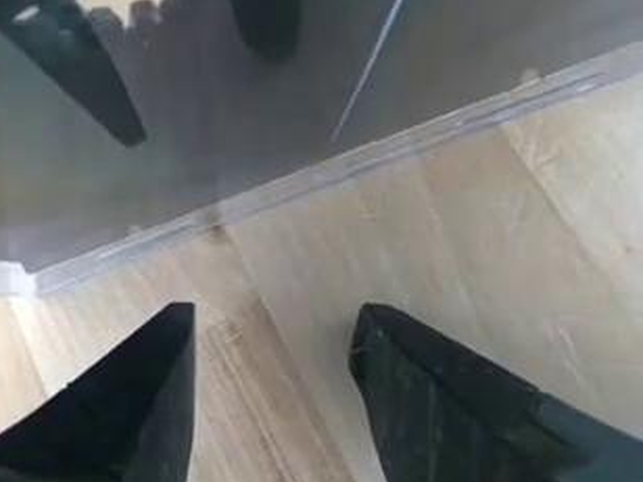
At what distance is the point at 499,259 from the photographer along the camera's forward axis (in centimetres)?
11.8

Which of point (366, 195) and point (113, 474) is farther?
point (366, 195)

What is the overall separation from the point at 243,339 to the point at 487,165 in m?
0.05

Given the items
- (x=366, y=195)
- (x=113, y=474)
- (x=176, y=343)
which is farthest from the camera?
(x=366, y=195)

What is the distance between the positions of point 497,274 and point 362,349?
0.084ft

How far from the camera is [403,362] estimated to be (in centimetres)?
9.1

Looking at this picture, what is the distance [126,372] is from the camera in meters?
0.08

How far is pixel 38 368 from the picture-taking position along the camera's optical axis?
0.428ft

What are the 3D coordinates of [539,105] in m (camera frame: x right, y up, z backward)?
(0.034, 0.022, -0.115)

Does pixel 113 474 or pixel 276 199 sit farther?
pixel 276 199

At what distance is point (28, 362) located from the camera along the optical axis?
130 mm

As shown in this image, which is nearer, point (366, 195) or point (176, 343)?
point (176, 343)

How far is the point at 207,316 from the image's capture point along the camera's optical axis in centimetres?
12.5

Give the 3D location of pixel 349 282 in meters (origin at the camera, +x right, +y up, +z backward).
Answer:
(0.004, -0.007, -0.122)

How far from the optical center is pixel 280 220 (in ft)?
0.40

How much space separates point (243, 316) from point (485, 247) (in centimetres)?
4.4

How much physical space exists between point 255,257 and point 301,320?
0.046ft

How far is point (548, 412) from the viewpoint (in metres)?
0.08

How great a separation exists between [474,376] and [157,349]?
0.04m

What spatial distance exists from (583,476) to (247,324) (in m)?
0.07

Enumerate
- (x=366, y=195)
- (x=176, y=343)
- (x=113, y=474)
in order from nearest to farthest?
(x=113, y=474) → (x=176, y=343) → (x=366, y=195)

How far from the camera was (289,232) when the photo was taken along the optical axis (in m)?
0.12

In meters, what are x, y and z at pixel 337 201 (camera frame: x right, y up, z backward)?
(0.002, 0.007, -0.121)
